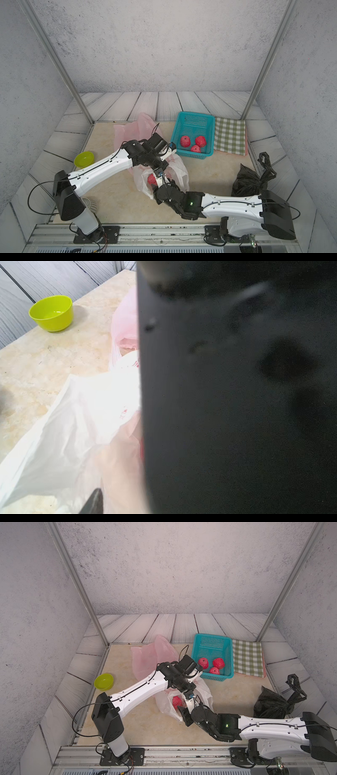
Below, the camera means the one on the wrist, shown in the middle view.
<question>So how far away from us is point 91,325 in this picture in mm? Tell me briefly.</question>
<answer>Estimated at 447 millimeters.</answer>
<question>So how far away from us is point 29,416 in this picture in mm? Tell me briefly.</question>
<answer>Estimated at 290 millimeters.</answer>
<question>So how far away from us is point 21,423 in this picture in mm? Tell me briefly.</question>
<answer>Estimated at 281 millimeters.</answer>
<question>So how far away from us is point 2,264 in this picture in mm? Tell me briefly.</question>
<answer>Estimated at 366 millimeters.</answer>
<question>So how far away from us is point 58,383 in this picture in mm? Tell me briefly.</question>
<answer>Estimated at 336 millimeters.</answer>
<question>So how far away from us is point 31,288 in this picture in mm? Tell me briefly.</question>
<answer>Estimated at 434 millimeters.</answer>
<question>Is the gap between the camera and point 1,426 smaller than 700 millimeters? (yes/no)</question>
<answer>Yes</answer>
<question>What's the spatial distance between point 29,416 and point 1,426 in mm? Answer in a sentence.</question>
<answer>It comes to 50 millimeters.</answer>
